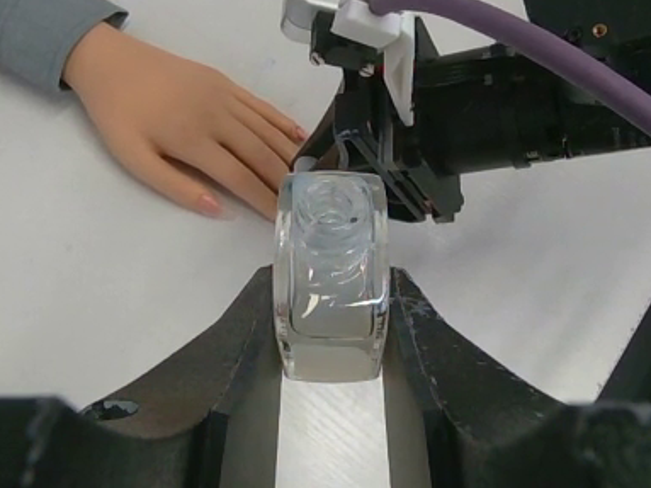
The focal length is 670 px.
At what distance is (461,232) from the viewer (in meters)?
0.432

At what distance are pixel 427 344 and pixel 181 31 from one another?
0.416 m

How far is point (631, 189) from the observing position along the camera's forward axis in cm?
45.7

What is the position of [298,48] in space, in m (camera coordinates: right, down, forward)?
(-0.019, -0.139, 0.469)

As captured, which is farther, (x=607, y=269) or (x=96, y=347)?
(x=607, y=269)

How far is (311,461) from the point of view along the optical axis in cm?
37.4

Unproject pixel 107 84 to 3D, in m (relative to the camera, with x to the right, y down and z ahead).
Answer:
(-0.132, -0.097, 0.402)

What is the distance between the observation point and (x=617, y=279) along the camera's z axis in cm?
43.1

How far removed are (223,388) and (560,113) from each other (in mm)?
229

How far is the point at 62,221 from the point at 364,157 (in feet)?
0.700

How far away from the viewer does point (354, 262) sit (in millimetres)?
120

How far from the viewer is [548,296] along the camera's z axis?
42.3 centimetres

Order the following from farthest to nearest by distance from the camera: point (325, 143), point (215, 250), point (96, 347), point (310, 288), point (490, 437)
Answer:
point (215, 250) > point (96, 347) > point (325, 143) > point (310, 288) > point (490, 437)

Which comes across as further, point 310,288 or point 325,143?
point 325,143

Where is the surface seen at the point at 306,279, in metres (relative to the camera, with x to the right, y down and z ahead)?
(-0.003, 0.006, 0.119)

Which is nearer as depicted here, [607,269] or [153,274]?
[153,274]

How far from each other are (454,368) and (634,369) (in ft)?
1.206

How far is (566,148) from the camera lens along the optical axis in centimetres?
28.3

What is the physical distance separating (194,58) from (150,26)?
0.041 meters

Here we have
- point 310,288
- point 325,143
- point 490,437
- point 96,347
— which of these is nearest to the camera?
point 490,437

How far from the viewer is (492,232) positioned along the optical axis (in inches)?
17.09

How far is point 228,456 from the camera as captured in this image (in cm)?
7.1

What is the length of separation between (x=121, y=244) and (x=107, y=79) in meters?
0.100
